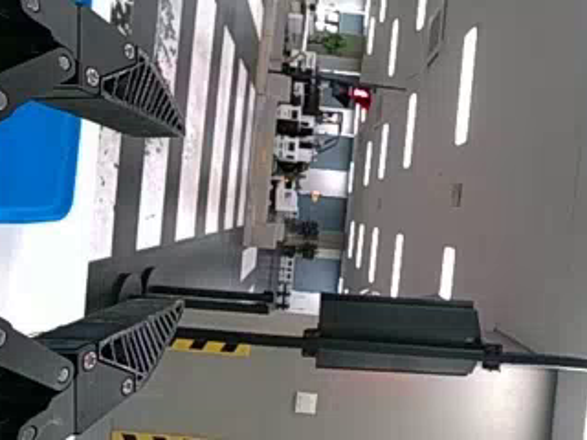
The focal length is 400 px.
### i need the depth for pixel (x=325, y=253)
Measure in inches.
About 460.6 inches

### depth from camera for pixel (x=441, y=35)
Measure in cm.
About 527.1 centimetres

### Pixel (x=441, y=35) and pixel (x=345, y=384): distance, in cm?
About 487.0 centimetres

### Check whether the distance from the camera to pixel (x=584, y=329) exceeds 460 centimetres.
Nope

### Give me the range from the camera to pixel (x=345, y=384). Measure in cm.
About 235.8 centimetres

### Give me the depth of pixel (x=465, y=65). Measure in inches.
About 169.7 inches

